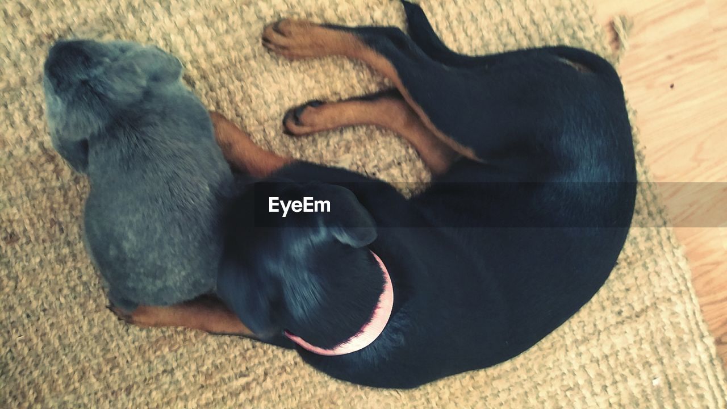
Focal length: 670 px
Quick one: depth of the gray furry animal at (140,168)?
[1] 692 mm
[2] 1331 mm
1
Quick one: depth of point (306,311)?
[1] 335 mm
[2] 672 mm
2
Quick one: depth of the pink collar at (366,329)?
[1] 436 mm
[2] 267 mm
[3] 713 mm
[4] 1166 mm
3
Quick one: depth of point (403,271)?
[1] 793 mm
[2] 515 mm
1
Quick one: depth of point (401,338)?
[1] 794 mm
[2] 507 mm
1
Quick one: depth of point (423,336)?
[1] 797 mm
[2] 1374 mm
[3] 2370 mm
1
